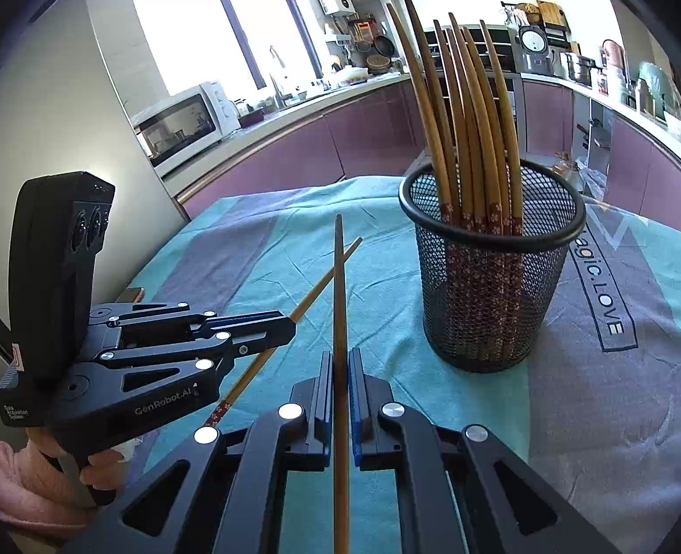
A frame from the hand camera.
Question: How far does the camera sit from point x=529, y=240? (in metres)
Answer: Around 0.072 m.

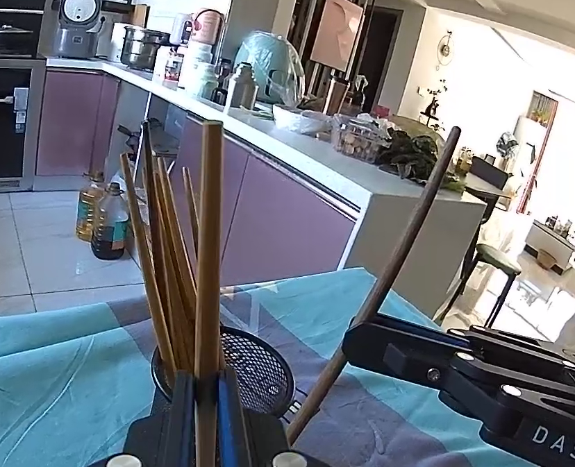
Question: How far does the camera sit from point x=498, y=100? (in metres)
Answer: Around 4.484 m.

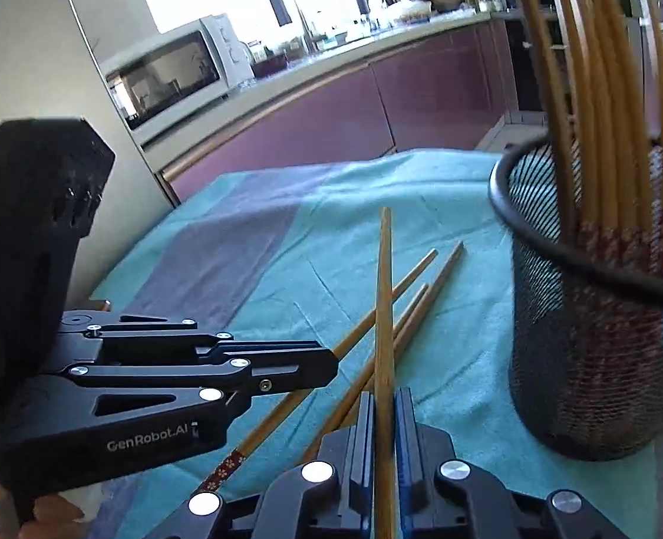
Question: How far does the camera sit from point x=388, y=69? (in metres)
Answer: Around 1.054 m.

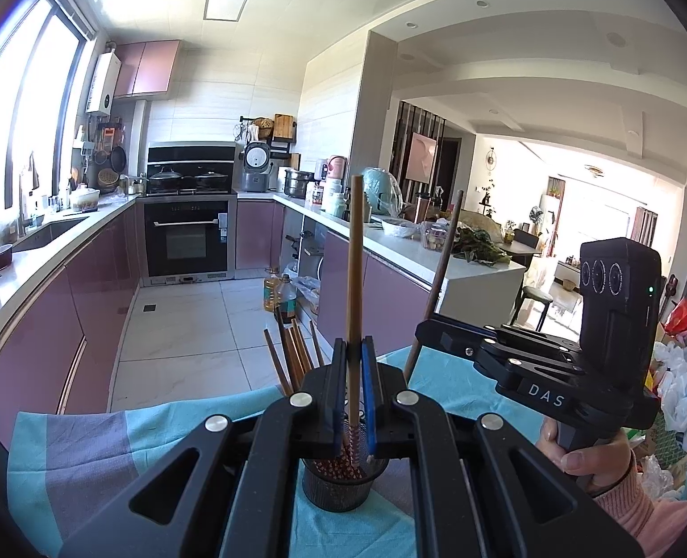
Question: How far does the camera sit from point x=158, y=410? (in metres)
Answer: Around 0.275 m.

